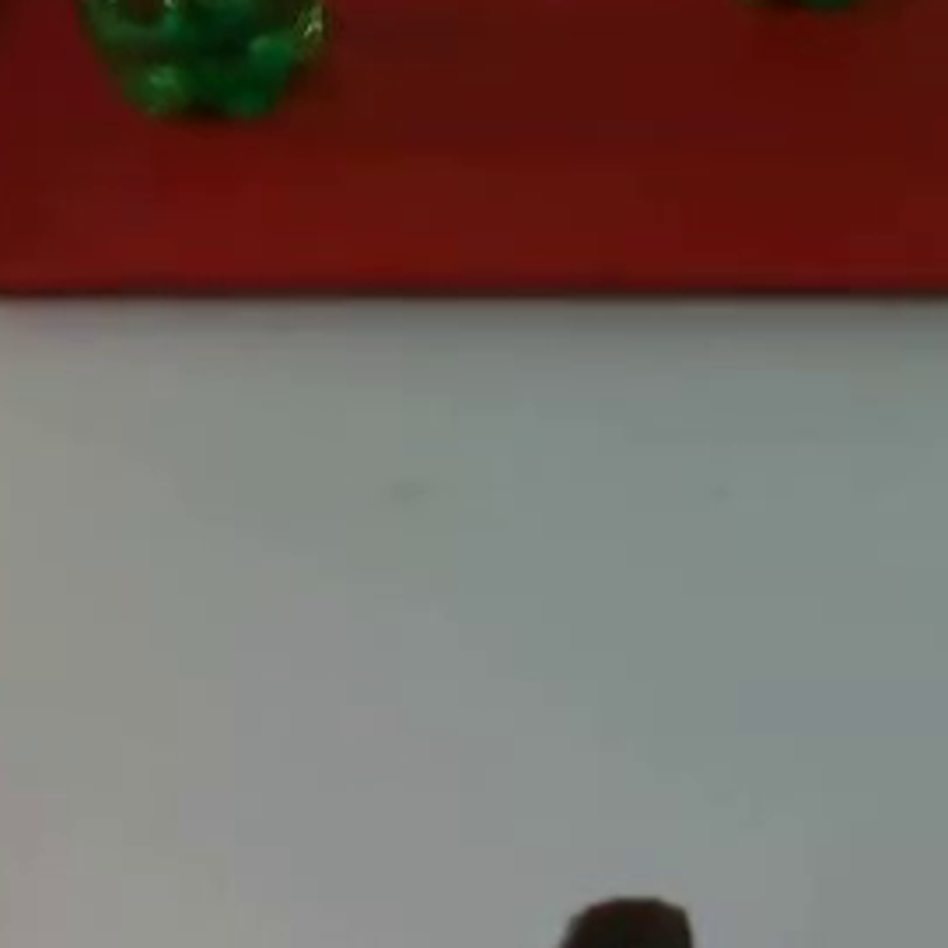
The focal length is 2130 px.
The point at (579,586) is 0.0 cm above the table.
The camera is 38.4 cm above the table.
